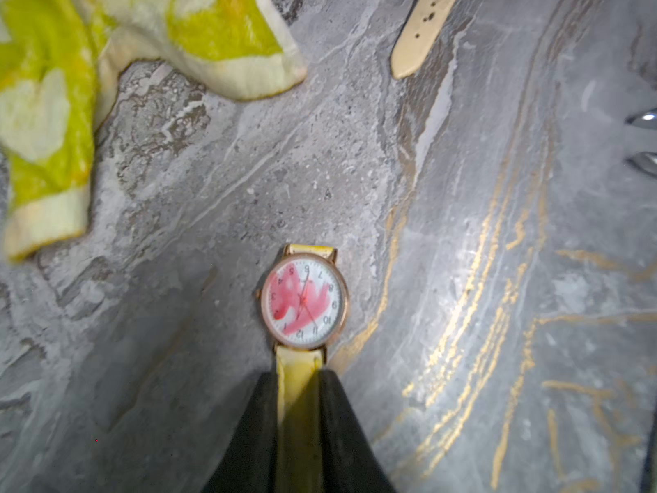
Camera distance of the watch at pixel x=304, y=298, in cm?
9.8 centimeters.

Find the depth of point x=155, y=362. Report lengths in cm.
10.4 centimeters.

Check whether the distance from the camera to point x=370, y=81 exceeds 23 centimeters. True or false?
False.

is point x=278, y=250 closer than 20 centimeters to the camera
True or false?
True.

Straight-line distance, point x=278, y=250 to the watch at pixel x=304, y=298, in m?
0.023 meters.

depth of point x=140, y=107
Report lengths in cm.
12.1 centimeters.

